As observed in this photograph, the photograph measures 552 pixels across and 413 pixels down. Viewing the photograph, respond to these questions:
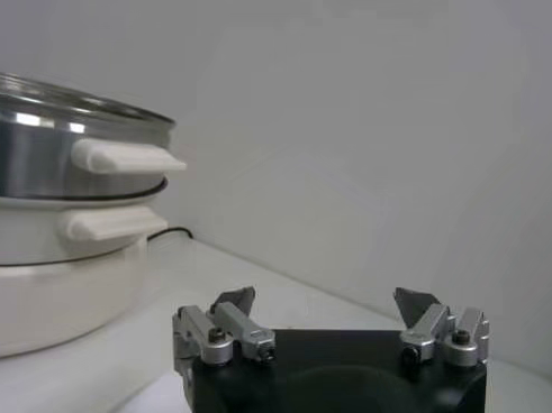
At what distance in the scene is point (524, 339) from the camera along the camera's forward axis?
0.508 m

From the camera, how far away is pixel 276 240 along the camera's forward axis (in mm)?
655

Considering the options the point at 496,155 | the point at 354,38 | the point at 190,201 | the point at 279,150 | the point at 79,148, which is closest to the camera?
the point at 79,148

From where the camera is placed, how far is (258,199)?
2.164 ft

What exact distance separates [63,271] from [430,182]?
47.3 centimetres

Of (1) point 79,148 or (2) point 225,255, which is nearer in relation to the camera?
(1) point 79,148

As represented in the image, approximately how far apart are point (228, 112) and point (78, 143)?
15.36 inches

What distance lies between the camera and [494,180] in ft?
1.647

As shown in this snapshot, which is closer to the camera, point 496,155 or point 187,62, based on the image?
point 496,155

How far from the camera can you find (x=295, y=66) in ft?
1.993

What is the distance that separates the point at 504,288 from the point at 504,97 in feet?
0.910

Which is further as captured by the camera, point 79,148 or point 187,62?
point 187,62

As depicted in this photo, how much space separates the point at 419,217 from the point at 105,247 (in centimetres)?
42.7

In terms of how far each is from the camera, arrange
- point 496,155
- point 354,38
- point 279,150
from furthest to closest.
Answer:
point 279,150 > point 354,38 > point 496,155

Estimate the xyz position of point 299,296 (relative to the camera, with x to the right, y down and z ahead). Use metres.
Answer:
(0.039, 0.144, 0.585)

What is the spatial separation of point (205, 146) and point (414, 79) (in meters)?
0.380

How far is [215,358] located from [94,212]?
228 mm

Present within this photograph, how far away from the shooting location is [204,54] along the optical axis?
26.59 inches

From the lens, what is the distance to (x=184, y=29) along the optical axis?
0.687m

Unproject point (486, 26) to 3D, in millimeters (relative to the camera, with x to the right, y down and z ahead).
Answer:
(293, -252, 486)

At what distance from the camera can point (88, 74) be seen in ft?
2.590

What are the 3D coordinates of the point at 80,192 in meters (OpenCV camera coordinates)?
(-0.159, -0.012, 0.316)

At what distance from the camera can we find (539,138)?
0.473 meters
